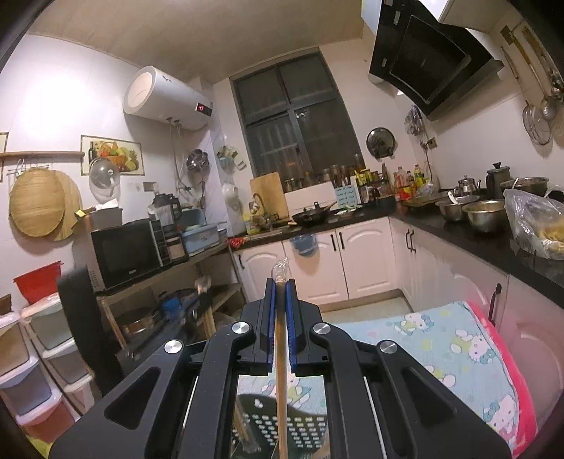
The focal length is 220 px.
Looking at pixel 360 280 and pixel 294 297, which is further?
pixel 360 280

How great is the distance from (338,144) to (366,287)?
1391 mm

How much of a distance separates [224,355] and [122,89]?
6.779ft

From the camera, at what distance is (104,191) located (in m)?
0.992

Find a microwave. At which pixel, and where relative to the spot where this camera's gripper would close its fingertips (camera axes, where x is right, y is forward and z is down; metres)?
(123, 254), offset (-0.733, 0.689, 0.067)

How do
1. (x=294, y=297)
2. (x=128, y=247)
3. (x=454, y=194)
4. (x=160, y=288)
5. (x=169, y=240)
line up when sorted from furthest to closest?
(x=160, y=288) → (x=169, y=240) → (x=128, y=247) → (x=454, y=194) → (x=294, y=297)

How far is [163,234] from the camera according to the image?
110.9 centimetres

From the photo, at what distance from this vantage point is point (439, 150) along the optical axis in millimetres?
1227

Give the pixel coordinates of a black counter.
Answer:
(494, 244)

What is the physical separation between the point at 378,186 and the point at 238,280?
4.869 ft

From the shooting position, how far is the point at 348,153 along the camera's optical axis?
1.992 metres

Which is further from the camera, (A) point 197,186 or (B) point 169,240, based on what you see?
(A) point 197,186

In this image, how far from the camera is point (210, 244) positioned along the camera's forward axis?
160.0 centimetres

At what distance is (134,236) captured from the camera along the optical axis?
2.965 ft

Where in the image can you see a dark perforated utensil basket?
(301, 429)

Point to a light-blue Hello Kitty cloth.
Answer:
(455, 339)

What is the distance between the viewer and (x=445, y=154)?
1.163 m

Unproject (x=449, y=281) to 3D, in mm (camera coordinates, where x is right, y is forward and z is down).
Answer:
(623, 605, 181)

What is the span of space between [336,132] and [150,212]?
1871 millimetres

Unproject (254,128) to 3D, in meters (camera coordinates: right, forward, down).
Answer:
(-0.295, 2.278, -1.189)

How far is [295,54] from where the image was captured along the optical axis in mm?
1888
